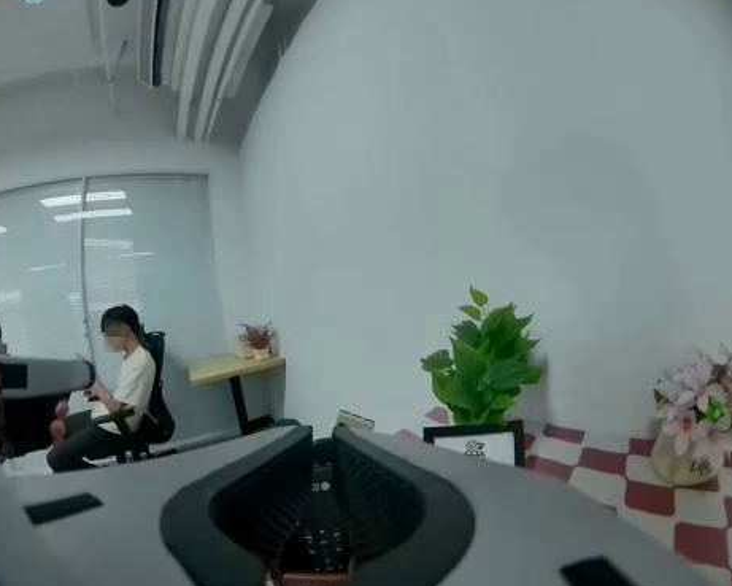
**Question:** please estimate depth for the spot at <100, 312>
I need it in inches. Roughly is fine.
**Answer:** 43

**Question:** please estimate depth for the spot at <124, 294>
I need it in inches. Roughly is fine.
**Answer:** 49

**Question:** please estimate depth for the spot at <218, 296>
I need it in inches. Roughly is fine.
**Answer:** 68

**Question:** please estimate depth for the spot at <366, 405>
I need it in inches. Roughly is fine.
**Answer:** 34

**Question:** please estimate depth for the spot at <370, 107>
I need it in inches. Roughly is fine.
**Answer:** 28

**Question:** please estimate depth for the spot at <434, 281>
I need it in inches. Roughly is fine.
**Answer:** 25

